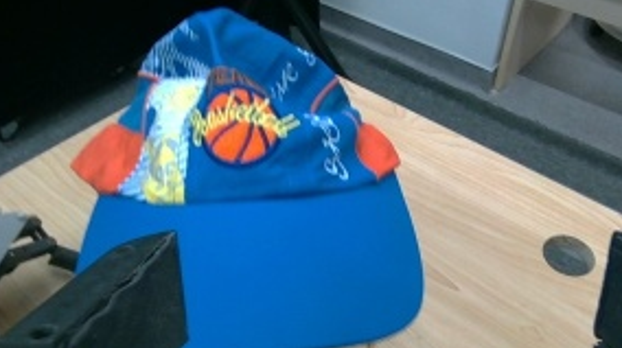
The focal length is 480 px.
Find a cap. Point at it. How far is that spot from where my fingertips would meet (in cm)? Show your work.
Where the fingertips would meet: at (387, 248), depth ≈ 11.2 cm
Cap: at (242, 160), depth ≈ 19.3 cm
Forward = object depth - fingertip depth = 19.3 - 11.2 = 8.1 cm
Right of the fingertips ≈ -5.2 cm
Down from the fingertips ≈ -3.1 cm
Straight-line distance = √(forward² + right² + down²) = √(8.1² + (-5.2)² + (-3.1)²) = 10.1 cm
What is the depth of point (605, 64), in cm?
168.3
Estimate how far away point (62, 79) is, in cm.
152.7
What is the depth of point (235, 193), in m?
0.194
